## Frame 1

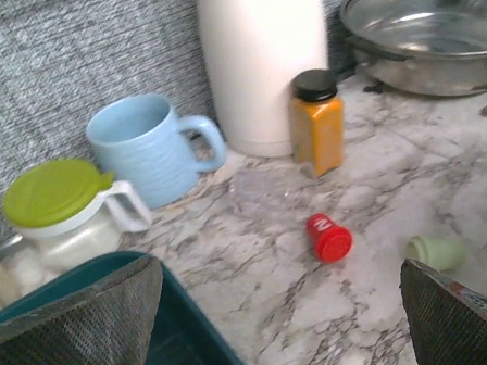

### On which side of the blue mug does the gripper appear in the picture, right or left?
right

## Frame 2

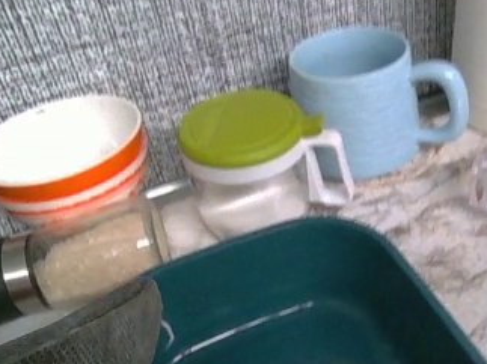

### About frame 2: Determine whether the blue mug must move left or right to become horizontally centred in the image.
left

